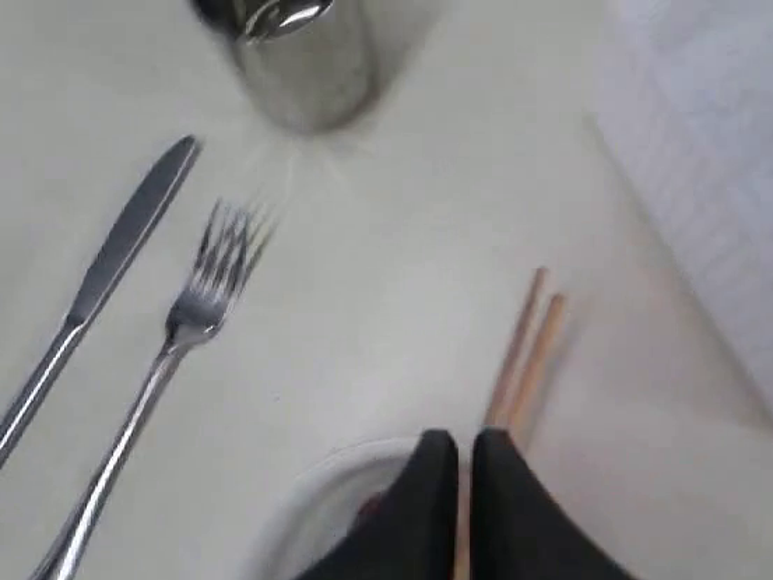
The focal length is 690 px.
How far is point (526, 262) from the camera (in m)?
0.328
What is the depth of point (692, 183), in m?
0.279
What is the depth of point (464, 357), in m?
0.320
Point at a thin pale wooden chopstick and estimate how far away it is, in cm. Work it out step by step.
Location: (495, 418)
Endpoints: (494, 425), (536, 268)
Size in the image = sqrt((536 - 494)^2 + (425 - 268)^2) = 163 px
Physical size ≈ 7.6 cm
Depth = focal length * physical size / size in the image = 690 * 7.6 / 163 = 32.2 cm
